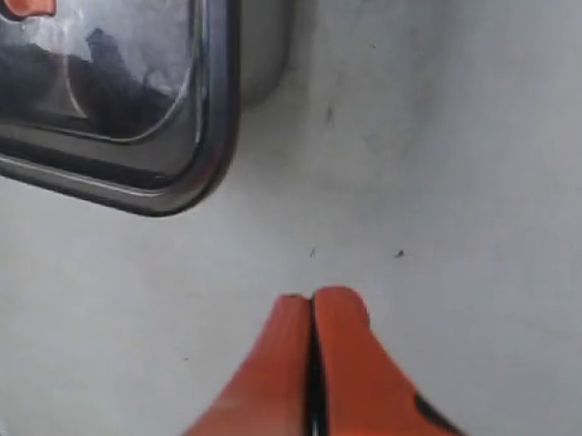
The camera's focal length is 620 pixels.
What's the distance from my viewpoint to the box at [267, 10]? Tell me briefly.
Estimated at 22.2 cm.
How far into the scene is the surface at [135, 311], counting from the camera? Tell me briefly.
Maybe 32.0 cm.
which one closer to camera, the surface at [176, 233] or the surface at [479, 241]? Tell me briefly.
The surface at [479, 241] is nearer.
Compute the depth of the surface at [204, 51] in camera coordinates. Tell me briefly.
It's about 17.9 cm away.
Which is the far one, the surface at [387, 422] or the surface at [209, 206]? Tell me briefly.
Looks like the surface at [209, 206].
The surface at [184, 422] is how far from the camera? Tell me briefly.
I'd say 30.8 cm.
